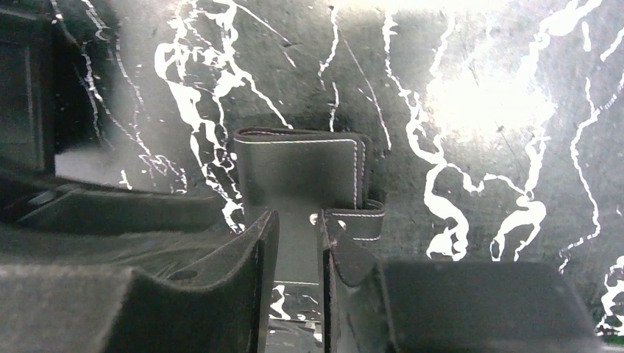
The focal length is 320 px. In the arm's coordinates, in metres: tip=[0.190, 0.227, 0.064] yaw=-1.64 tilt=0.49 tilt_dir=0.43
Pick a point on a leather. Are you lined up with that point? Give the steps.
Leather: at (304, 170)
Spot straight below the gripper: (311, 187)
Error right in the image ≈ -0.005 m
Error up in the image ≈ 0.010 m
Image right, in the arm's axes = (cos(yaw), sin(yaw)) = (cos(-1.64), sin(-1.64)) = (-0.069, -0.998)
Image up, in the arm's axes = (-sin(yaw), cos(yaw)) = (0.998, -0.069)
Move = error right × image right + error up × image up = -0.005 × (-0.069, -0.998) + 0.010 × (0.998, -0.069) = (0.010, 0.004) m
New position = tip + move = (0.190, 0.227) + (0.010, 0.004) = (0.200, 0.231) m
Length of the move = √(0.010² + 0.004²) = 0.011 m
Lined up (within 0.02 m)? 0.011 < 0.02, so yes
